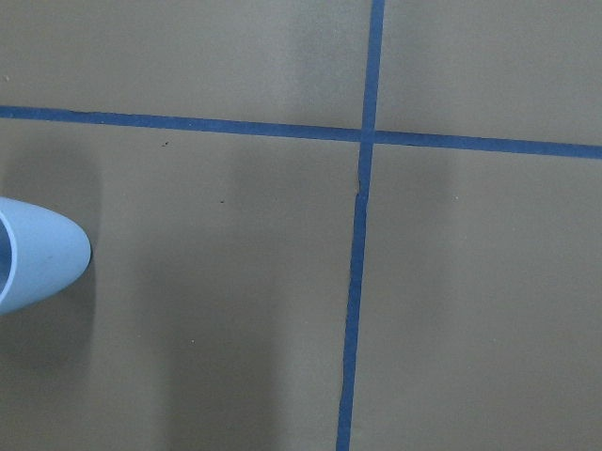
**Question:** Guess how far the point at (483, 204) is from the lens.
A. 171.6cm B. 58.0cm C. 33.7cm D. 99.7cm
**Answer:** C.

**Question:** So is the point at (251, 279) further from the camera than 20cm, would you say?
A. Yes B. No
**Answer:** A.

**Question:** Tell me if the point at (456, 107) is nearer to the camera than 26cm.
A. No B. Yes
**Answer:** A.

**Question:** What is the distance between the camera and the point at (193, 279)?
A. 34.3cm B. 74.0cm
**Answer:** A.

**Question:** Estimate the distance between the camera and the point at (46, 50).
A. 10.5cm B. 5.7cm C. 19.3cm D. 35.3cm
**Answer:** D.

